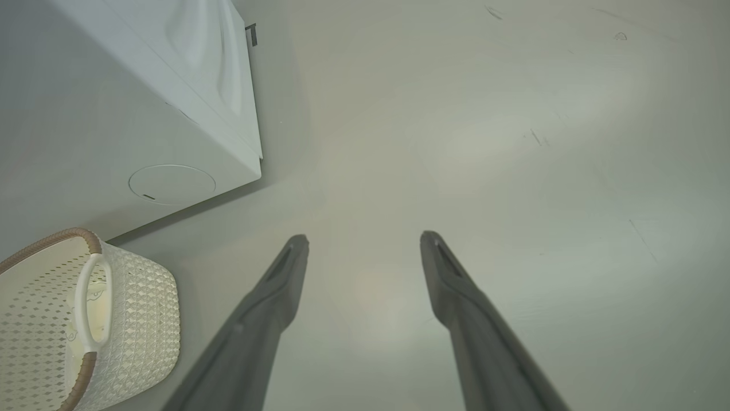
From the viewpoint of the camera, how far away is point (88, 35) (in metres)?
0.212

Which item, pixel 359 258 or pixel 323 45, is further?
pixel 323 45

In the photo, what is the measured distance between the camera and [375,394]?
33.8cm

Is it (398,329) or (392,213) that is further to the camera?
(392,213)

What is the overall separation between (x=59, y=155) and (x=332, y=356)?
39.1 cm

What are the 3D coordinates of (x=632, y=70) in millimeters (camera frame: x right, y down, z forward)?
(400, -201, 408)

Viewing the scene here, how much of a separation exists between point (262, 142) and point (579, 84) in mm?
521

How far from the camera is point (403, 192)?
1.383 feet

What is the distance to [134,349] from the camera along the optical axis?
1.069 ft

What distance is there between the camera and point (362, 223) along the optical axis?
419 millimetres

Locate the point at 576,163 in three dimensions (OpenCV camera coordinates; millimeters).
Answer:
(286, -56, 381)

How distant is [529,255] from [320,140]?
35.6 centimetres

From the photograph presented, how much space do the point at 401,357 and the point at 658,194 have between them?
38.0cm

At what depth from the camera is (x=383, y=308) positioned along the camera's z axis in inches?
14.57

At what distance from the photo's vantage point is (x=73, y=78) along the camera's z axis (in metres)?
0.234

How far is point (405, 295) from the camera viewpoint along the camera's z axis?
37.0 centimetres
